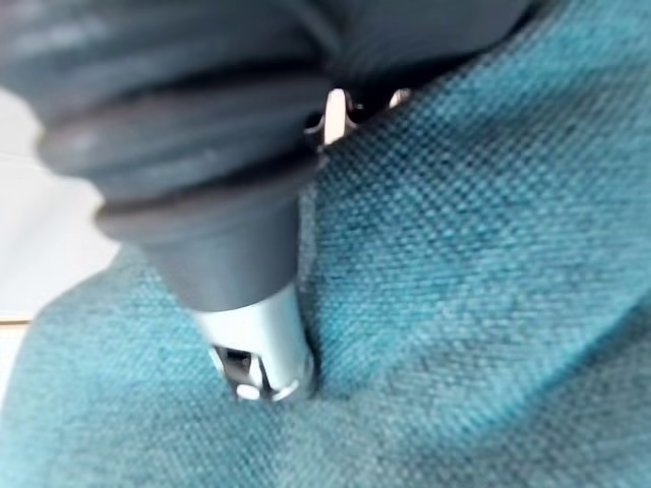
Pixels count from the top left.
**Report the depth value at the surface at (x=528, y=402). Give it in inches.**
~3.5 in

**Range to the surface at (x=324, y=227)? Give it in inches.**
~3.5 in

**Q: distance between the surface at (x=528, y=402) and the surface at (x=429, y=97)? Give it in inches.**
~3.6 in

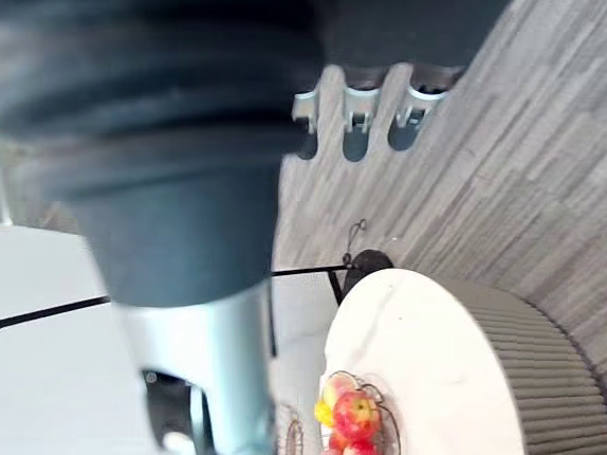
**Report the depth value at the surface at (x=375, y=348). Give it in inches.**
~28.8 in

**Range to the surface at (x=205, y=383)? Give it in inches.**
~3.8 in

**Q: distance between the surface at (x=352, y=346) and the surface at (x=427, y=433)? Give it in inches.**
~11.5 in

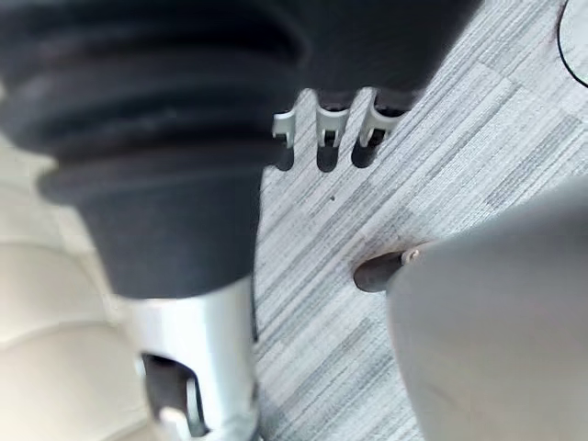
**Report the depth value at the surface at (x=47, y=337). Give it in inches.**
~15.5 in

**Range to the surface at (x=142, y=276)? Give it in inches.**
~3.0 in

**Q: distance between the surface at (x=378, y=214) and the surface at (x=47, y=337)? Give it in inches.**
~23.6 in

